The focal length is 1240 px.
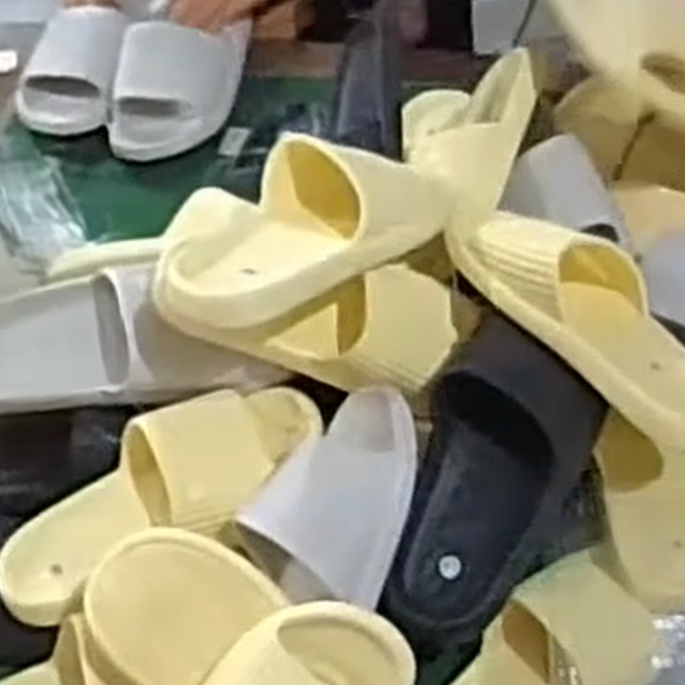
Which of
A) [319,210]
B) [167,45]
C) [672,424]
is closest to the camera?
[672,424]

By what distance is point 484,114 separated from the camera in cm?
102.1

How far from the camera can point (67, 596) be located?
2.771 feet

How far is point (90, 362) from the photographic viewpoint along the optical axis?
91.4cm

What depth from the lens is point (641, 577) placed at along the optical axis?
79.7 centimetres

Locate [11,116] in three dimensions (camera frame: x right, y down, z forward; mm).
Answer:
(-311, -211, 1232)

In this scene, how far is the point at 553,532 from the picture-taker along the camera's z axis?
80.1cm

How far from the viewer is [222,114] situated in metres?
1.202

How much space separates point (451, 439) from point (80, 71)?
596 millimetres

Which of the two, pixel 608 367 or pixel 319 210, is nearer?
pixel 608 367

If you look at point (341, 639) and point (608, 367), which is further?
point (608, 367)

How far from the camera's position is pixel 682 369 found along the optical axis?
804mm

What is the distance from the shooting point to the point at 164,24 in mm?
1197

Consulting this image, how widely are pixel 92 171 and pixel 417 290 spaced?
0.425 metres

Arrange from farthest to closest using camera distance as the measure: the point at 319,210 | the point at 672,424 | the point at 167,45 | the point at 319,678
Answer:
the point at 167,45 → the point at 319,210 → the point at 672,424 → the point at 319,678

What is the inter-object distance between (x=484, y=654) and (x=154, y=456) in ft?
0.847

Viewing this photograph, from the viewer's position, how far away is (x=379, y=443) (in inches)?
31.21

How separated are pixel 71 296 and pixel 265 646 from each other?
12.84 inches

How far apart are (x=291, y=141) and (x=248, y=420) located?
0.196m

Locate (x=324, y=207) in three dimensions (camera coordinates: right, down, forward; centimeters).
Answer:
(-1.2, -9.4, 89.1)

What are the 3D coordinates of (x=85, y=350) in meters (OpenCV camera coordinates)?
(-0.184, 0.007, 0.915)

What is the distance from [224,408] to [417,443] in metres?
0.139
